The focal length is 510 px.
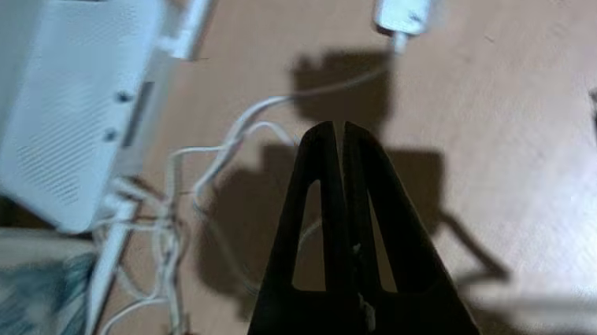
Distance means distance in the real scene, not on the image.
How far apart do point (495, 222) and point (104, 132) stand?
29.5 centimetres

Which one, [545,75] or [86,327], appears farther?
[86,327]

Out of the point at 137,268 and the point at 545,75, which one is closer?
the point at 545,75

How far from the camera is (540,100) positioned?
1.040ft

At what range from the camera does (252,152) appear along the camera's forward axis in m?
0.39

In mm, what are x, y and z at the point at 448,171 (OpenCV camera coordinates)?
(98, 3, 337)

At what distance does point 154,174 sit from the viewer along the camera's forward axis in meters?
0.43

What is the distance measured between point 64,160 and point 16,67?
0.281 feet

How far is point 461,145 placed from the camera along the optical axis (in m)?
0.34

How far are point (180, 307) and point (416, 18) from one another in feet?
0.94

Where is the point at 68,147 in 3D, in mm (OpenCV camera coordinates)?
(-188, -17, 418)

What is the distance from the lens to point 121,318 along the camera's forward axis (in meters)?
0.44

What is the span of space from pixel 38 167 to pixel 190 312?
17.6cm

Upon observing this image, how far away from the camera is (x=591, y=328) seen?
0.994 ft

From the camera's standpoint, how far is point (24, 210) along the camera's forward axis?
460 millimetres

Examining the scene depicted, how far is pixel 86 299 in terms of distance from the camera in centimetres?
43.3

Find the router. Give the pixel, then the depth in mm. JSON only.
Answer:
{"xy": [76, 113], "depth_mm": 414}
